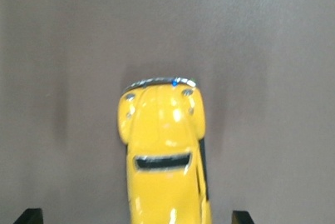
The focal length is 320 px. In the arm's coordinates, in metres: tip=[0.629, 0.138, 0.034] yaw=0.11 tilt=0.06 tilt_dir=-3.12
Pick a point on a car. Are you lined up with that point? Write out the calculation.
Car: pixel (165, 178)
Going straight down, the gripper lands at: (140, 217)
Error right in the image ≈ 0.014 m
Error up in the image ≈ 0.023 m
Image right, in the arm's axes = (cos(yaw), sin(yaw)) = (cos(0.11), sin(0.11)) = (0.994, 0.110)
Image up, in the arm's axes = (-sin(yaw), cos(yaw)) = (-0.110, 0.994)
Move = error right × image right + error up × image up = 0.014 × (0.994, 0.110) + 0.023 × (-0.110, 0.994) = (0.011, 0.024) m
New position = tip + move = (0.629, 0.138) + (0.011, 0.024) = (0.640, 0.162) m
Distance to move = √(0.011² + 0.024²) = 0.026 m
Lined up (within 0.02 m)? 0.026 ≥ 0.02, so no
